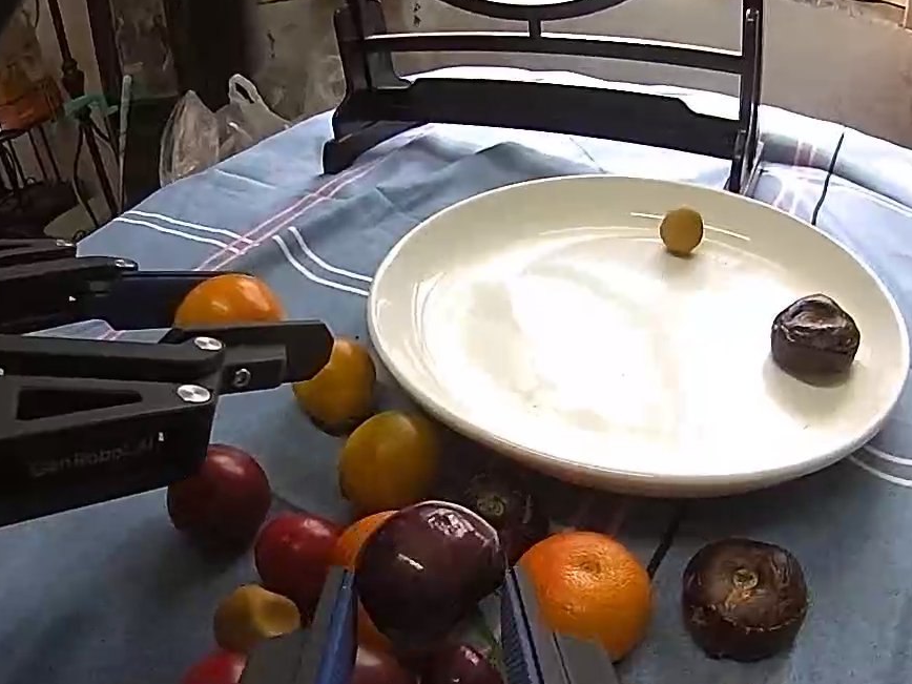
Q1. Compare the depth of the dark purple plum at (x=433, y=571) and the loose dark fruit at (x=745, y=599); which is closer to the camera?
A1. the dark purple plum

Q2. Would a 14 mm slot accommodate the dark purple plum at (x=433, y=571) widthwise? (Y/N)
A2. N

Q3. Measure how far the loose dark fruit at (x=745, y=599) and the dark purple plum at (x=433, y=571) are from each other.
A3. 11.3 cm

